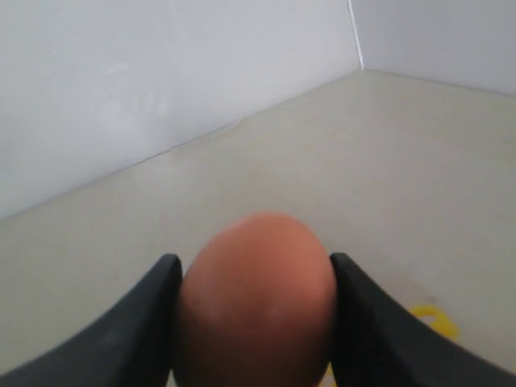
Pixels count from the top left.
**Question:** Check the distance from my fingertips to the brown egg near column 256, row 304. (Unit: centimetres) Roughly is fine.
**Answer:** 3 centimeters

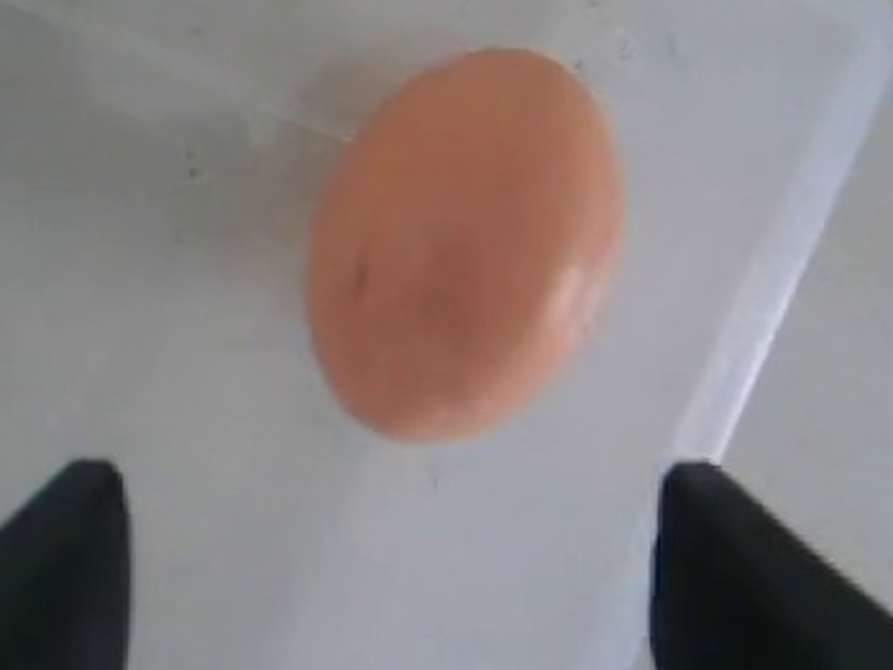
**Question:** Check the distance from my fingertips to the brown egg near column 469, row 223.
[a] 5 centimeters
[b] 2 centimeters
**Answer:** [a] 5 centimeters

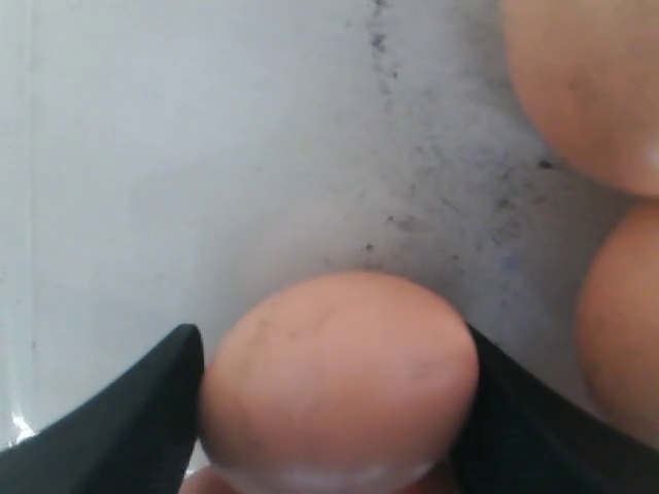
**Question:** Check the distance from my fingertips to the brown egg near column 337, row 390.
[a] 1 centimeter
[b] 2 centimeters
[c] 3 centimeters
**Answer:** [c] 3 centimeters

